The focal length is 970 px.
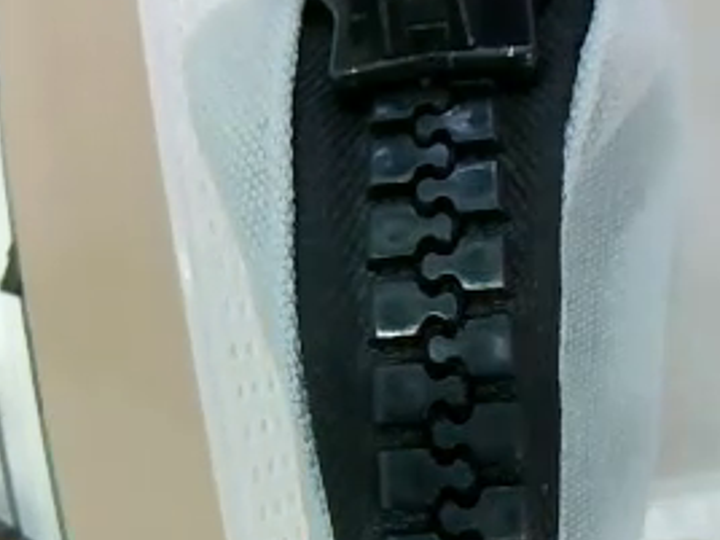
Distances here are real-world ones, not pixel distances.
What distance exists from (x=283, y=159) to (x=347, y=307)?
1.7cm

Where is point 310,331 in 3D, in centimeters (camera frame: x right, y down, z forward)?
(-0.5, 0.6, 9.6)

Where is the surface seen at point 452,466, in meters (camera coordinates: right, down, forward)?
(0.009, 0.018, 0.089)

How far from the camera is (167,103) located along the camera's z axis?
27.7 centimetres

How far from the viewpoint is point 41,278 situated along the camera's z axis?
1.192ft

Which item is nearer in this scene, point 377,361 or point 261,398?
point 377,361

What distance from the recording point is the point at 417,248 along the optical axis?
0.301 feet

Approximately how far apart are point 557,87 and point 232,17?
0.039 m

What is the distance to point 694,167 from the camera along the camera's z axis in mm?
309

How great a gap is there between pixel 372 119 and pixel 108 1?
0.299 m

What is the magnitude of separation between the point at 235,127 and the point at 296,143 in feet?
0.040

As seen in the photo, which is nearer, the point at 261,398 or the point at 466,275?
the point at 466,275

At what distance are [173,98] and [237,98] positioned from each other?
178mm

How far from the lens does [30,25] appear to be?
1.215ft

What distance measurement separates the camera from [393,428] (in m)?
0.090

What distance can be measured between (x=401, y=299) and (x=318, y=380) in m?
0.012

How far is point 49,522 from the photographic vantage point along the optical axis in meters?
0.514

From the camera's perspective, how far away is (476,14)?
0.098 meters

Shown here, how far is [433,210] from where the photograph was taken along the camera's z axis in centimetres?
9.3

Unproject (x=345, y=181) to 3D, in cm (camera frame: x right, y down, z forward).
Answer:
(-0.2, -0.9, 9.7)
